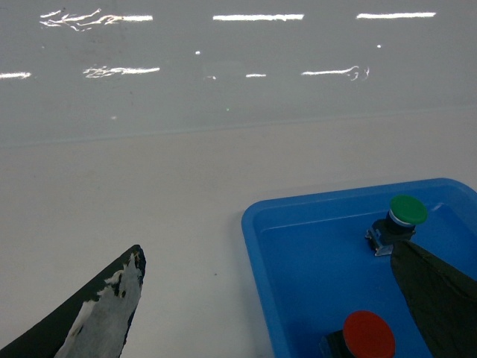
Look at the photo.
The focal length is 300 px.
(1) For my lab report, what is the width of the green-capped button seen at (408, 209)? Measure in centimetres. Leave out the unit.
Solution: 3.8
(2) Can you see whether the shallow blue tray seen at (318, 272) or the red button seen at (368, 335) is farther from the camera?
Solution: shallow blue tray
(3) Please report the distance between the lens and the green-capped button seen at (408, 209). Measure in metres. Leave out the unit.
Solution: 0.320
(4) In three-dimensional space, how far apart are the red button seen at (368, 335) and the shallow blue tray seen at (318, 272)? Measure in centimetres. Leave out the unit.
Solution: 11.8
